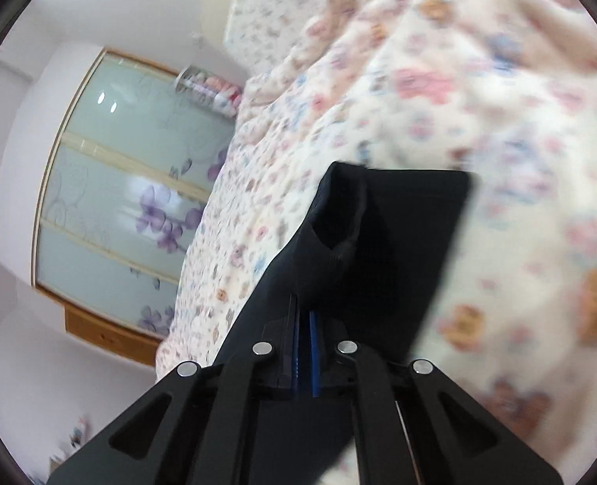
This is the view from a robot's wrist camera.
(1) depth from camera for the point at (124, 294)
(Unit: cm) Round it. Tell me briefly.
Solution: The distance from the camera to the point at (124, 294) is 192 cm.
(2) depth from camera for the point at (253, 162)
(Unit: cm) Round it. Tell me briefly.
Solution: The distance from the camera to the point at (253, 162) is 58 cm.
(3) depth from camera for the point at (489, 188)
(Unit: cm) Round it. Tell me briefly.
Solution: The distance from the camera to the point at (489, 188) is 9 cm.
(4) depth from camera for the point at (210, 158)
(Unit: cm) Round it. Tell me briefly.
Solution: The distance from the camera to the point at (210, 158) is 192 cm.
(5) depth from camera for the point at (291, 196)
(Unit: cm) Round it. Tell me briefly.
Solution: The distance from the camera to the point at (291, 196) is 30 cm.
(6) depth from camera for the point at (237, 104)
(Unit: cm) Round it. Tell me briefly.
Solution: The distance from the camera to the point at (237, 104) is 159 cm.
